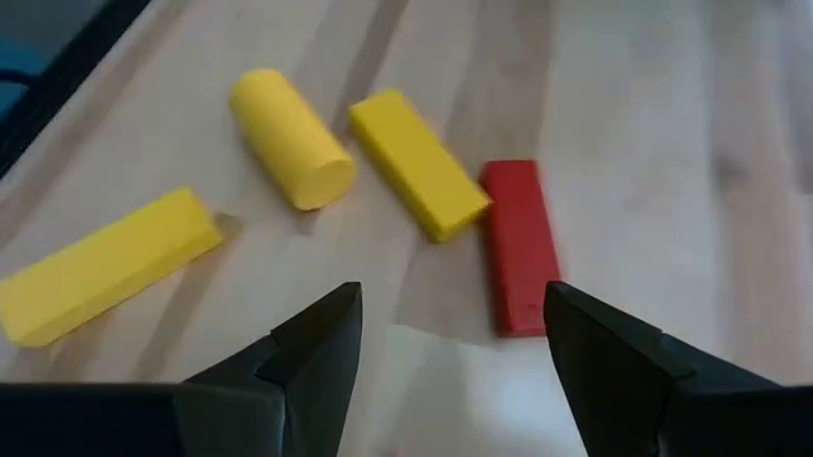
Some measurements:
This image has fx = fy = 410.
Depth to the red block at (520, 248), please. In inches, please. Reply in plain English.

The red block at (520, 248) sits 6.5 inches from the camera.

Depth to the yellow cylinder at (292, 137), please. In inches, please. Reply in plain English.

The yellow cylinder at (292, 137) sits 6.6 inches from the camera.

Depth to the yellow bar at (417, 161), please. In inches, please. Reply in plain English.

The yellow bar at (417, 161) sits 7.1 inches from the camera.

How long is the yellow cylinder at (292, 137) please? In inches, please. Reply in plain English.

The length of the yellow cylinder at (292, 137) is about 2.6 inches.

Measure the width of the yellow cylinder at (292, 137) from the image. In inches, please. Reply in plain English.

Measured across, the yellow cylinder at (292, 137) comes to 1.3 inches.

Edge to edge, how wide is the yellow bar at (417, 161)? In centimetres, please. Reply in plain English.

In reality, the yellow bar at (417, 161) is 3.0 centimetres wide.

